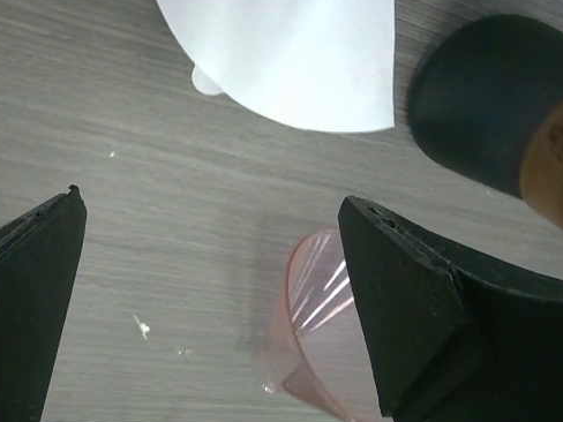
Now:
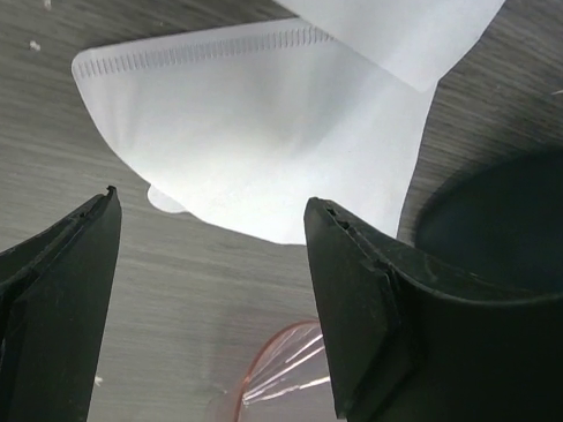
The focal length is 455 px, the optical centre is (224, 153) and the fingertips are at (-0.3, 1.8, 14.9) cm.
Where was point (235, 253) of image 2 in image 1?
[264, 143]
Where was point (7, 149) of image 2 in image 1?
[86, 33]
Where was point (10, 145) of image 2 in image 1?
[89, 29]
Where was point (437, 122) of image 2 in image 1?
out of view
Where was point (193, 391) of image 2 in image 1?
[235, 344]
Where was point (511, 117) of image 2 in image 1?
out of view
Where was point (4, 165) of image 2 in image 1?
[82, 49]
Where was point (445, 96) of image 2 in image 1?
out of view
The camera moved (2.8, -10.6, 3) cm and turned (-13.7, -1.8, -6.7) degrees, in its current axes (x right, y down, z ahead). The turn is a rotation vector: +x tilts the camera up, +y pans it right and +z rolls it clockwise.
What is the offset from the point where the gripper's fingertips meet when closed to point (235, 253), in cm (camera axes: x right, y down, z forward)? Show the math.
Match in image 1: (264, 143)
Lens distortion: small
Without the rotation = (264, 143) rotated by (13.7, 1.8, 6.7) degrees = (288, 37)
Disparity in y = 37 - 253 = -216 px
Pixels from centre = 37 - 153 = -116 px
Depth = (focal length * move down - pixels from centre * move ahead) / disparity = (455 * (-10.6) - (-116) * 3) / (-216) = (-4823 - (-348)) / (-216) = -4475 / (-216) = 20.7 cm
Right of the camera = (x - centre x) * depth / focal length = (235 - 224) * 20.7 / 455 = 0.5 cm
Down from the camera = (y - centre y) * depth / focal length = (253 - 153) * 20.7 / 455 = 4.5 cm
From the fingertips = (right, down, depth) - fingertips = (0.5, 4.5, 20.7) - (-0.3, 1.8, 14.9) = (0.8, 2.7, 5.8) cm
If I closed now, would that point be between the fingertips? no
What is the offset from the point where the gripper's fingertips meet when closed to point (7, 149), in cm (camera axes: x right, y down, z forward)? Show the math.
Match in image 1: (86, 33)
Lens distortion: small
Without the rotation = (86, 33) rotated by (13.7, 1.8, 6.7) degrees = (111, -109)
Disparity in y = -109 - 149 = -258 px
Pixels from centre = -109 - 153 = -262 px
Depth = (focal length * move down - pixels from centre * move ahead) / disparity = (455 * (-10.6) - (-262) * 3) / (-258) = (-4823 - (-786)) / (-258) = -4037 / (-258) = 15.6 cm
Right of the camera = (x - centre x) * depth / focal length = (7 - 224) * 15.6 / 455 = -7.4 cm
Down from the camera = (y - centre y) * depth / focal length = (149 - 153) * 15.6 / 455 = -0.1 cm
From the fingertips = (right, down, depth) - fingertips = (-7.4, -0.1, 15.6) - (-0.3, 1.8, 14.9) = (-7.1, -1.9, 0.7) cm
If I closed now, would that point be between the fingertips? no
